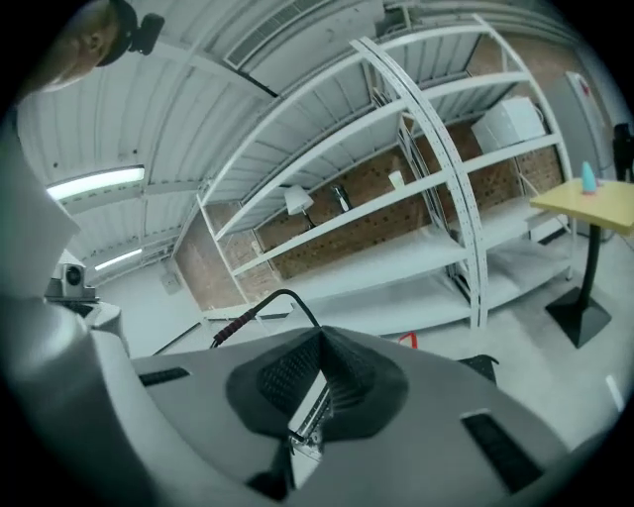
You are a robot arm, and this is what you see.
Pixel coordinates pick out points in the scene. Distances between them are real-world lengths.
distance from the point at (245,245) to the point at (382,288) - 2.13 meters
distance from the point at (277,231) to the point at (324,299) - 1.11 meters
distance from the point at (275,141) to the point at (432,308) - 1.86 meters
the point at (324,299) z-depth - 1.96 meters
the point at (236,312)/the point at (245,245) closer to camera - The point at (245,245)
